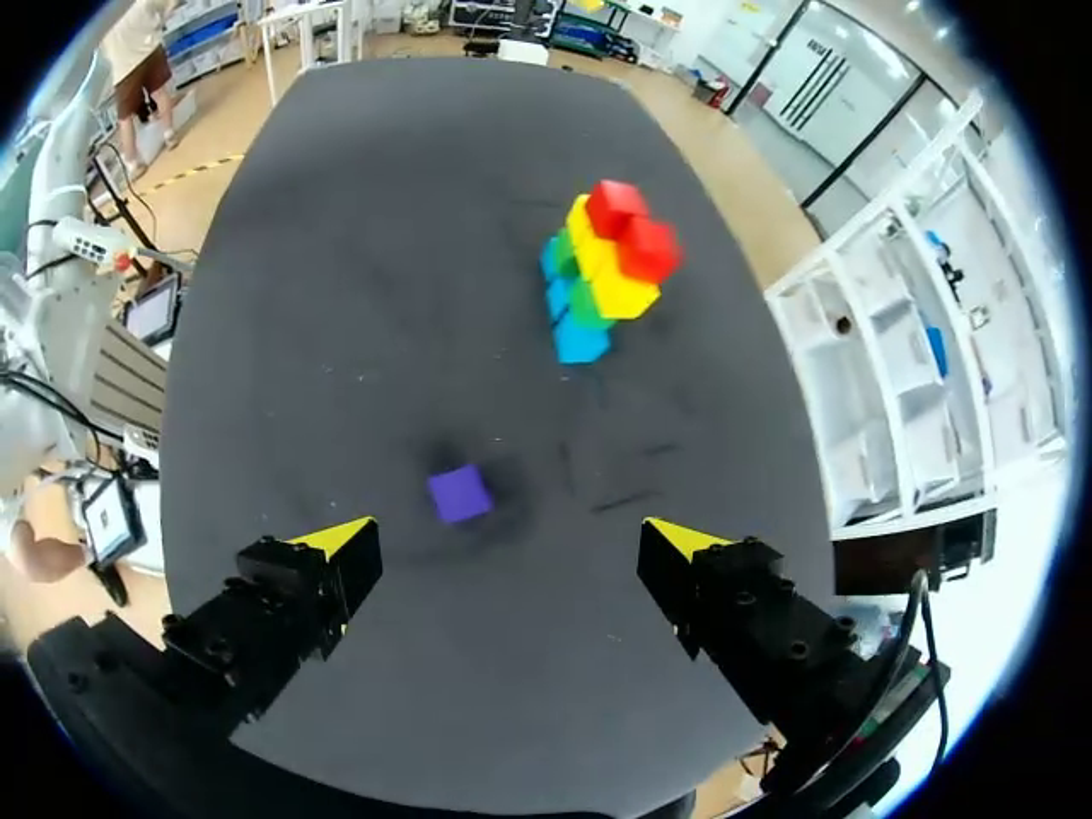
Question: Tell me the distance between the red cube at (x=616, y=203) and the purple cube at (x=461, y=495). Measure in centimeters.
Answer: 20.3

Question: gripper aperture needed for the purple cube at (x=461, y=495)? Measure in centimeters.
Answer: 3.1

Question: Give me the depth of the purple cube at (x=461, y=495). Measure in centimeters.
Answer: 20.7

